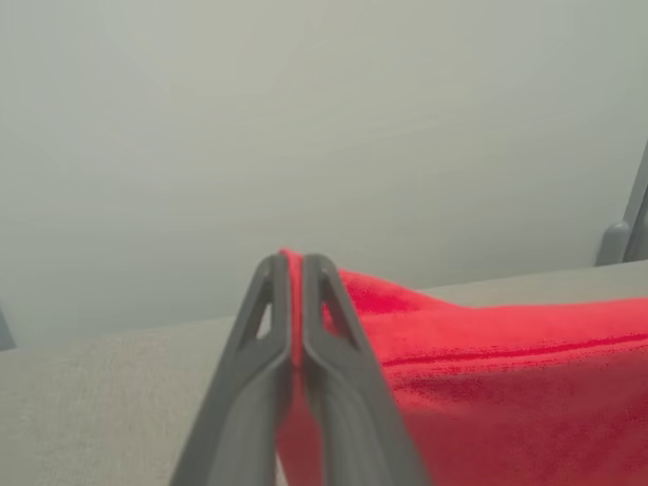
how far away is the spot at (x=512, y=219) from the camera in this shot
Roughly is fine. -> 0.77 m, roughly.
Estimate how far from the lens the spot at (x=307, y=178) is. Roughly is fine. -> Looks like 0.67 m.
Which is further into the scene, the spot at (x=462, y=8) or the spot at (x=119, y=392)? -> The more distant is the spot at (x=462, y=8).
